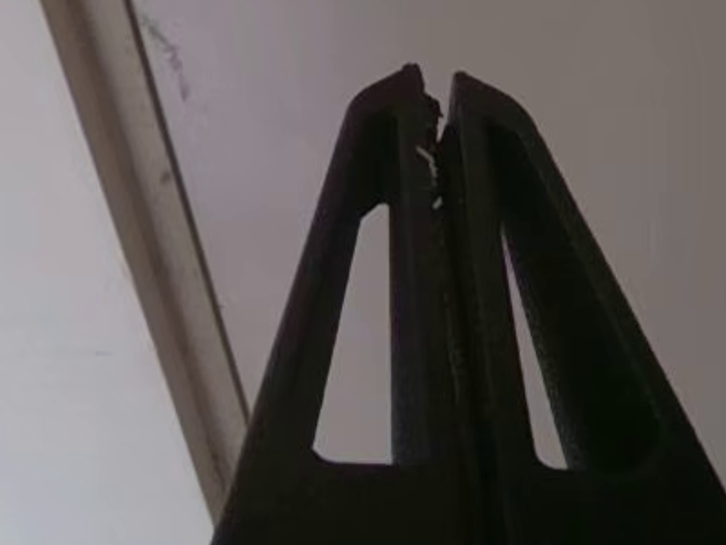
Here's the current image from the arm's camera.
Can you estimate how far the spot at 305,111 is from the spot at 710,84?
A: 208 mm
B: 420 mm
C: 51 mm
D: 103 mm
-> A
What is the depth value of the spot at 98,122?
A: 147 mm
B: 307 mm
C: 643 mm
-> C
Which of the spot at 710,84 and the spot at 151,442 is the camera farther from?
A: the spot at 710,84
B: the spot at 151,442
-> B
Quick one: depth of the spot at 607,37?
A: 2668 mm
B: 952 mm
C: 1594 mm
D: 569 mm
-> D
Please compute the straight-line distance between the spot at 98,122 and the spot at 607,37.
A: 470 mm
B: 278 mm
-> B
